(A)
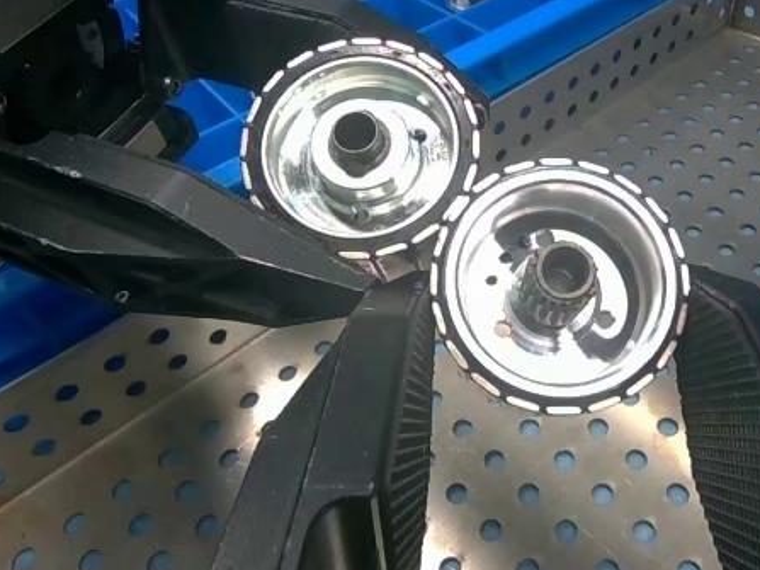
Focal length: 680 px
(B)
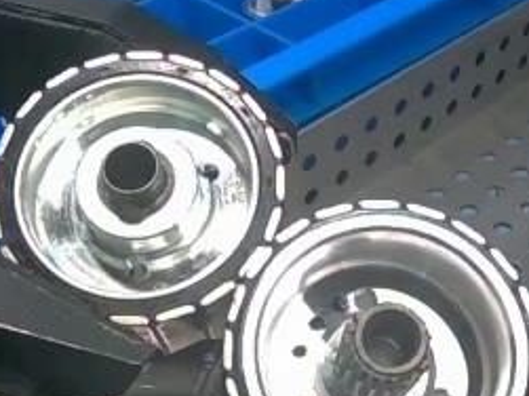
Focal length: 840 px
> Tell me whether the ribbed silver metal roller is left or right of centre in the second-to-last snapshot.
right
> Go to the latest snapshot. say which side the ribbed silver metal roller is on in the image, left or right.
right
